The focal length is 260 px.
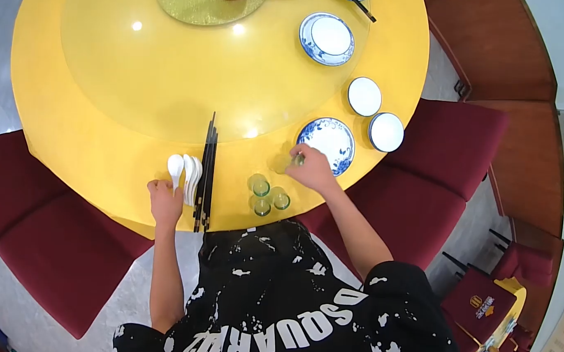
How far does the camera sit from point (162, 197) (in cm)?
54.3

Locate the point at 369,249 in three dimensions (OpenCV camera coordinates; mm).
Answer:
(172, 142, 463)

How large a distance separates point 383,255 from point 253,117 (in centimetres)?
45.5

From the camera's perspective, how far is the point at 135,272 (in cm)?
145.8

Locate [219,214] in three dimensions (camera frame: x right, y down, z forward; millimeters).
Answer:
(-170, 107, 676)

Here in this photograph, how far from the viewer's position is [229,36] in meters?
0.596

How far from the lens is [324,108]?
2.250ft

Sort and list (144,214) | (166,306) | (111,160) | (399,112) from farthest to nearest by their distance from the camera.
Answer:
(399,112) → (144,214) → (111,160) → (166,306)

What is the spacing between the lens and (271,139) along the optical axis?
66.9cm

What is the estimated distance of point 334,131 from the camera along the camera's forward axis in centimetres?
67.7

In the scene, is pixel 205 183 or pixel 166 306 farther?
pixel 205 183

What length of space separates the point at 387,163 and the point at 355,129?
21.1 cm

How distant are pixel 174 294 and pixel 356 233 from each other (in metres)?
0.387

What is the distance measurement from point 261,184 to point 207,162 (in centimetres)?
15.1

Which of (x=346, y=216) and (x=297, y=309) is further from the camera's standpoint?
(x=346, y=216)

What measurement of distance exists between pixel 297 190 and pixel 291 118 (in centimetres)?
20.1

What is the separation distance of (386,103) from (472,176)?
1.224ft

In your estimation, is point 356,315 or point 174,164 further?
point 174,164

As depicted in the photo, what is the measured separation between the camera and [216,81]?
60.8 cm

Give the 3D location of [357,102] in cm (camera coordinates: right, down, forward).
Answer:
(21.2, -20.2, 66.7)

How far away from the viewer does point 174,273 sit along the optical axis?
47.8cm

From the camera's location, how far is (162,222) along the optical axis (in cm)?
52.3

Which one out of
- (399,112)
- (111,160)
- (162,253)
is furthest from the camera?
(399,112)
